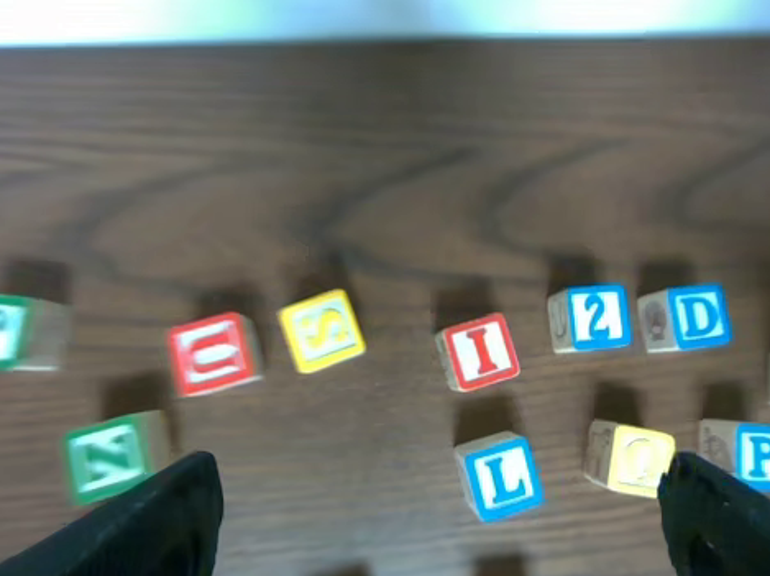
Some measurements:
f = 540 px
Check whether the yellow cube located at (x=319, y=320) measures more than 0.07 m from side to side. No
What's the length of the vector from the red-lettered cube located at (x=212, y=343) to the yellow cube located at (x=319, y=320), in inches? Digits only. 1.8
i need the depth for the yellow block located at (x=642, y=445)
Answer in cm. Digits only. 24.7
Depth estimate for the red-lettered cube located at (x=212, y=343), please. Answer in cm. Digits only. 22.7
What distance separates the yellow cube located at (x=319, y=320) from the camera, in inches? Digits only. 9.2
